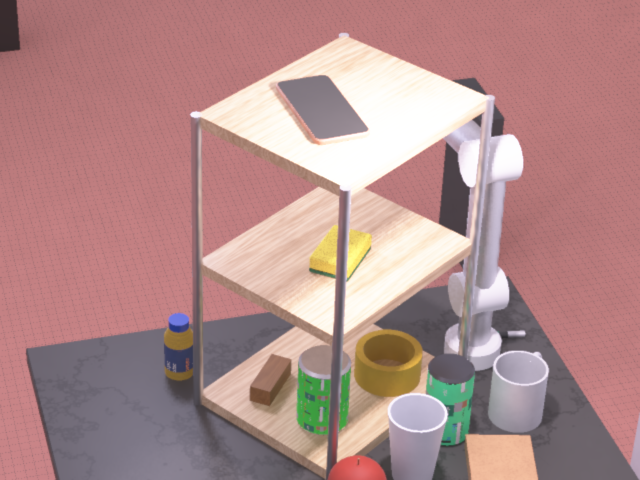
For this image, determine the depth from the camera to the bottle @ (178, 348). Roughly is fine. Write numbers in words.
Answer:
Two hundred fifty-three centimetres.
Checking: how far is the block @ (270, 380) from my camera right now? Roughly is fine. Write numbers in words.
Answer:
Two hundred fifty centimetres.
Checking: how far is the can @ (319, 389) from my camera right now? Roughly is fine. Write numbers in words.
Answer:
Two hundred forty centimetres.
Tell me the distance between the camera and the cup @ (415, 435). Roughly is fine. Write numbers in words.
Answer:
Two hundred thirty-two centimetres.
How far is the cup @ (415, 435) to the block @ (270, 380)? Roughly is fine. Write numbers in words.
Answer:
Twenty-seven centimetres.
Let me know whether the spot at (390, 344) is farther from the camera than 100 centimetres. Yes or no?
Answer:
Yes.
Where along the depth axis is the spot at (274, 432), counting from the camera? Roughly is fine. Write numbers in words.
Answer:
Two hundred forty-five centimetres.
